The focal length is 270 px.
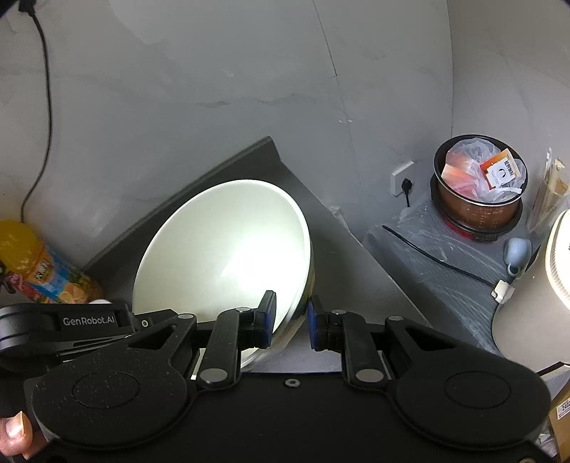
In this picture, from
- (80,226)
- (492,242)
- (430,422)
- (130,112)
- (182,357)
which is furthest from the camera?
(492,242)

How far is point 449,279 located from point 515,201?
209 mm

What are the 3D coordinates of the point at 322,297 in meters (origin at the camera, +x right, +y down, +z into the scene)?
(0.032, 0.068, 0.278)

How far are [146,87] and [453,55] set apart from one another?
685mm

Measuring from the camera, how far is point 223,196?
0.189 m

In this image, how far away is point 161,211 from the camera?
1.329ft

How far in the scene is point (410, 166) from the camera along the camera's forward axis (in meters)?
0.652

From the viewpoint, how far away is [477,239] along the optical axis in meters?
0.478

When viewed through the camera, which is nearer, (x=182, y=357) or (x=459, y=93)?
(x=182, y=357)

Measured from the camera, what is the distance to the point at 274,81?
36.9 cm

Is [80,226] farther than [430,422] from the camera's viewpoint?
Yes

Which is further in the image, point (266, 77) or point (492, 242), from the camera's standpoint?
point (492, 242)

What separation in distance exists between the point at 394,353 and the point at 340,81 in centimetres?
46.8

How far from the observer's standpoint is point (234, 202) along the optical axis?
0.190 m

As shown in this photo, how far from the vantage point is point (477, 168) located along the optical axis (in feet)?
1.414

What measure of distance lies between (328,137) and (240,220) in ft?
1.172

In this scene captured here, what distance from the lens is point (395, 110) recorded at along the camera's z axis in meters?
0.514

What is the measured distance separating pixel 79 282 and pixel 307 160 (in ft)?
1.593

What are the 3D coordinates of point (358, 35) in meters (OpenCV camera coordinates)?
(0.118, -0.358, 0.364)

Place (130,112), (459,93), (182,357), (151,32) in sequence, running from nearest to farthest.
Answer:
(182,357)
(151,32)
(130,112)
(459,93)

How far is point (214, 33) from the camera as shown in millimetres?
279

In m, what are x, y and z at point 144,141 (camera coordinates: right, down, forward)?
(-0.223, -0.140, 0.334)

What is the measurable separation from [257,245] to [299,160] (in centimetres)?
33.2
